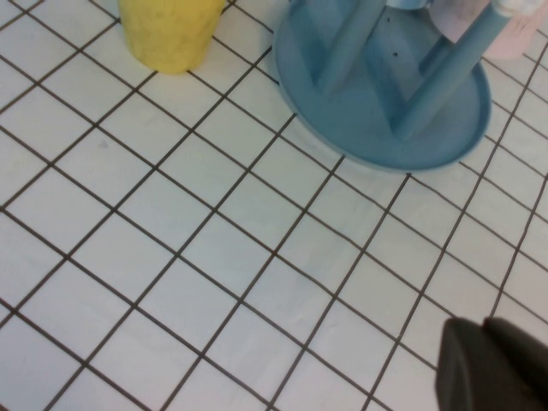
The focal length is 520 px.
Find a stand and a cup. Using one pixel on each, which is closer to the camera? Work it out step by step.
Stand: at (385, 95), depth ≈ 42.3 cm
Cup: at (170, 30), depth ≈ 33.6 cm
Depths: 33.6 < 42.3
Closer to the camera: cup
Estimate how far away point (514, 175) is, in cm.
42.4
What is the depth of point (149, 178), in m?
0.341
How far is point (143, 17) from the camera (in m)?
0.330
